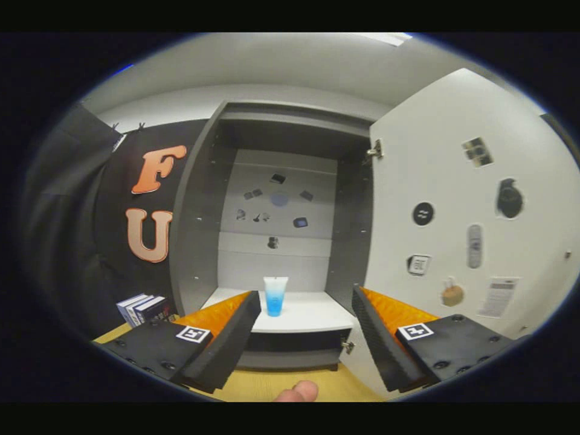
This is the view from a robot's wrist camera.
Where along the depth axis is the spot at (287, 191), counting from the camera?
Approx. 29.1 inches
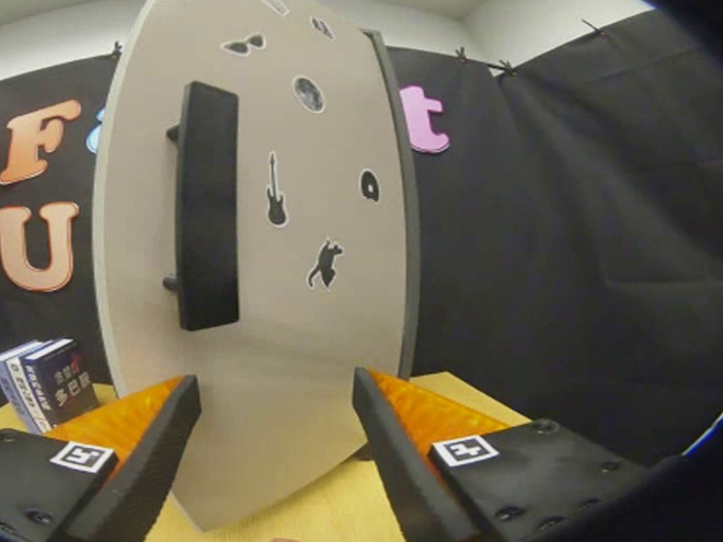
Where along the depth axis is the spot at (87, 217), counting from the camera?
Approx. 27.8 inches
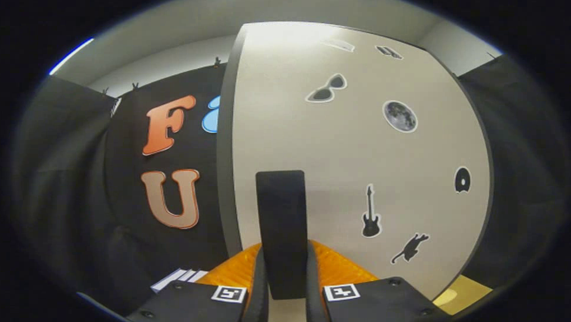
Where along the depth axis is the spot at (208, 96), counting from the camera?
Approx. 29.1 inches
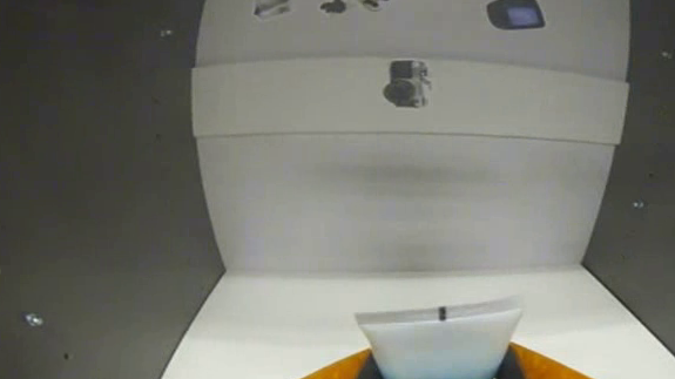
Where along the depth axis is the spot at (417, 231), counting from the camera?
Approx. 11.9 inches
